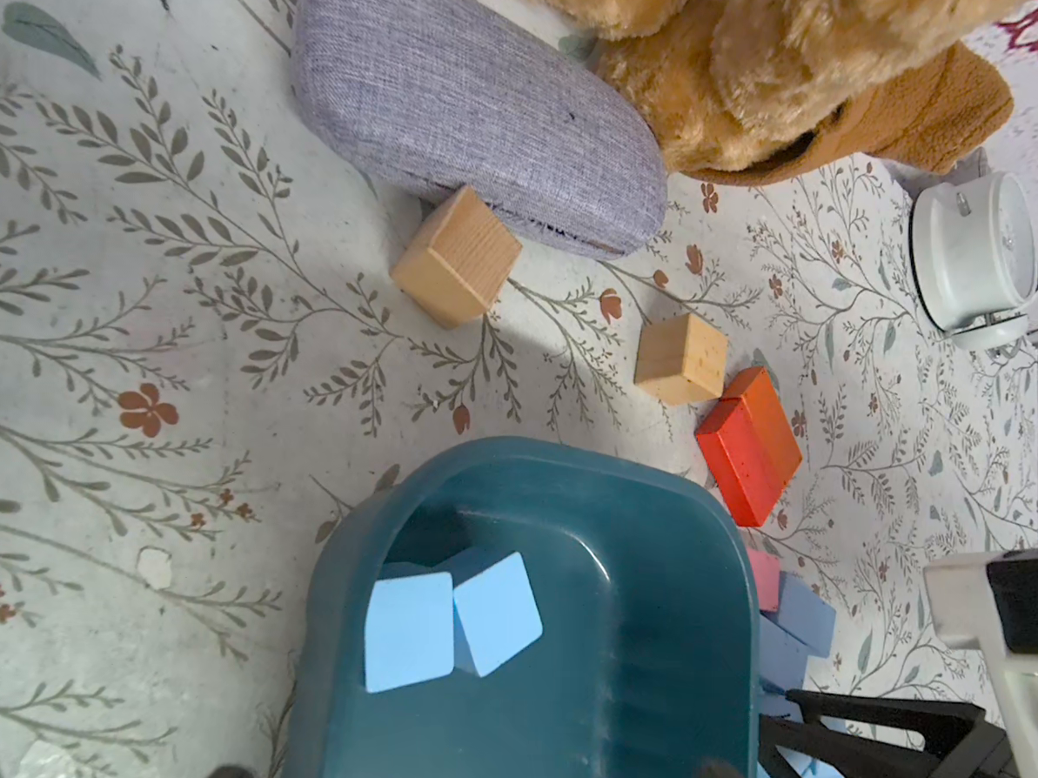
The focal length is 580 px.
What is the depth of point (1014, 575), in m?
0.203
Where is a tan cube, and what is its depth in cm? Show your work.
Location: (454, 267)
Endpoints: (419, 304), (499, 220)
Size in the image = sqrt((499 - 419)^2 + (304 - 220)^2) = 116 px
Actual size ≈ 3.9 cm
Depth = focal length * actual size / size in the image = 580 * 3.9 / 116 = 19.5 cm
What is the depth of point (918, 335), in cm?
45.5
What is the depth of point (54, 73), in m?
0.160
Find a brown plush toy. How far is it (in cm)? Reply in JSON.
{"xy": [750, 39], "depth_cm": 19.9}
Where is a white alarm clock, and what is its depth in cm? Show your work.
Location: (971, 224)
Endpoints: (958, 186), (995, 346)
Size in the image = sqrt((995 - 958)^2 + (346 - 186)^2) = 164 px
Actual size ≈ 12.7 cm
Depth = focal length * actual size / size in the image = 580 * 12.7 / 164 = 44.9 cm
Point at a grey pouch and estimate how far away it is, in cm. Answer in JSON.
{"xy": [431, 90], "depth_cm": 18.3}
